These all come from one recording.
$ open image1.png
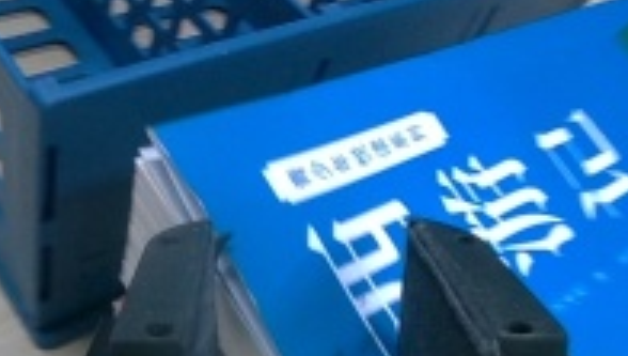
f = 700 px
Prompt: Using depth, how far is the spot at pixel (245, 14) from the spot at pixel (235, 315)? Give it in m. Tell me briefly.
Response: Around 0.123 meters.

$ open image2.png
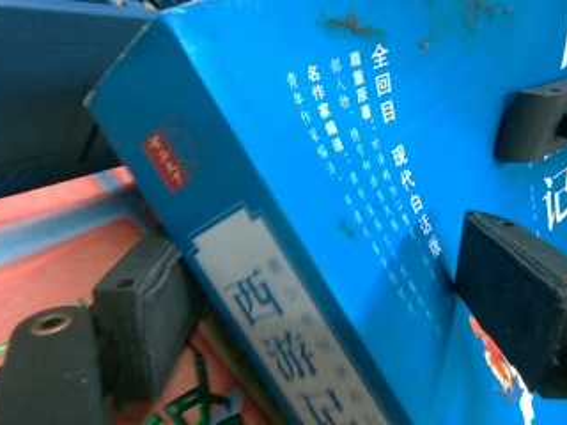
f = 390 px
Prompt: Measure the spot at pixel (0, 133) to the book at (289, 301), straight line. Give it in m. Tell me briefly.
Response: About 0.105 meters apart.

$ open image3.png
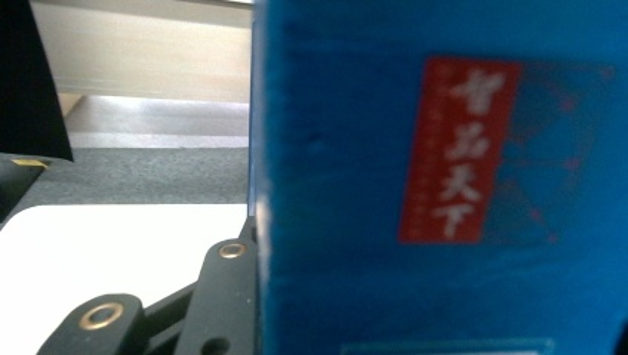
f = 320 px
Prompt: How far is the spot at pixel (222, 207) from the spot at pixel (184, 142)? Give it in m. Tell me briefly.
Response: Looks like 1.293 meters.

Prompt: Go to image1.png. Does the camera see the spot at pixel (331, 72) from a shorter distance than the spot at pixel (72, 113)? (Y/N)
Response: N.

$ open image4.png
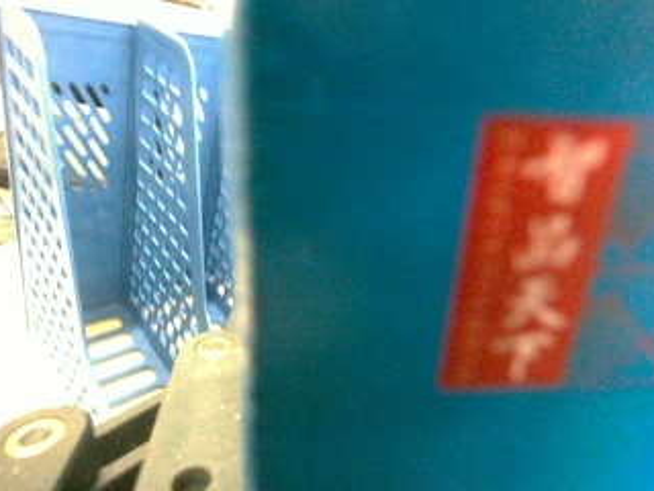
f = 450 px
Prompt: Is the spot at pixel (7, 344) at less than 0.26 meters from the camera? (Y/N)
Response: N.

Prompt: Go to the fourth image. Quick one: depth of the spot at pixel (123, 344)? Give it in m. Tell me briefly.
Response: The depth is 0.404 meters.

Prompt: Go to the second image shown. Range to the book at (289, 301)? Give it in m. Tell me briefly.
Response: That's 0.081 meters.

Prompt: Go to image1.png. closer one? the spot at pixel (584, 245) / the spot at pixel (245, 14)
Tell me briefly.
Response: The spot at pixel (584, 245), it seems.

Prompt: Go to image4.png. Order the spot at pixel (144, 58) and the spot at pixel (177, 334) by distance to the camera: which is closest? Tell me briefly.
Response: Going with the spot at pixel (144, 58).

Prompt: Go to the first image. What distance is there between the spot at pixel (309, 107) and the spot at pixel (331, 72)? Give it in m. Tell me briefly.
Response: Just about 0.055 meters.

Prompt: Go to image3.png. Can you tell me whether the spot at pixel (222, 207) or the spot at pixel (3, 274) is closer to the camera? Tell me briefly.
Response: The spot at pixel (3, 274).

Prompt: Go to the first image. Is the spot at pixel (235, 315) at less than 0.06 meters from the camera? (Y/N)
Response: N.

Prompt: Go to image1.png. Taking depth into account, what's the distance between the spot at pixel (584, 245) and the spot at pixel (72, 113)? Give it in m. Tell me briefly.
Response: Best guess: 0.109 meters.

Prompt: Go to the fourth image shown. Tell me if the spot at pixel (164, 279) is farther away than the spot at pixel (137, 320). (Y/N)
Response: N.

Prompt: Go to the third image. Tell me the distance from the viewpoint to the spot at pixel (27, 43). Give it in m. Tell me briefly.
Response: The camera is 0.915 meters from the spot at pixel (27, 43).

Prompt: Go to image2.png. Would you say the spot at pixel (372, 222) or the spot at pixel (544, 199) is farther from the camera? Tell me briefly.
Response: The spot at pixel (544, 199) is deeper.

